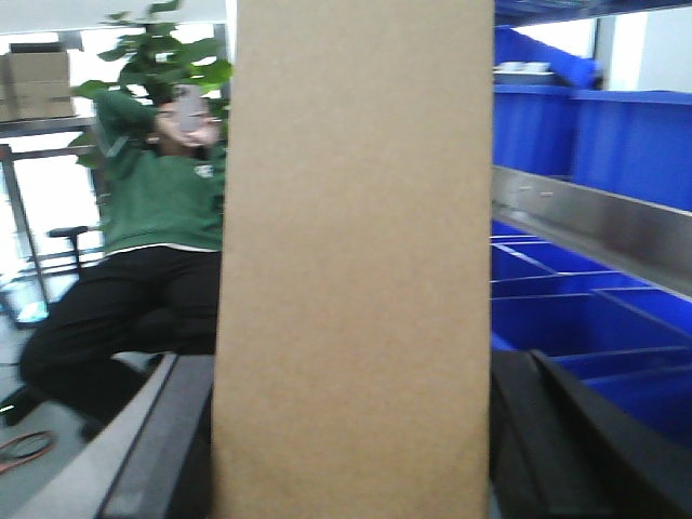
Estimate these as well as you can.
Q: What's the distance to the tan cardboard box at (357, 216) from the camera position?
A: 3.6 inches
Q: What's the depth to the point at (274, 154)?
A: 3.6 inches
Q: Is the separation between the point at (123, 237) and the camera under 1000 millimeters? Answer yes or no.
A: no
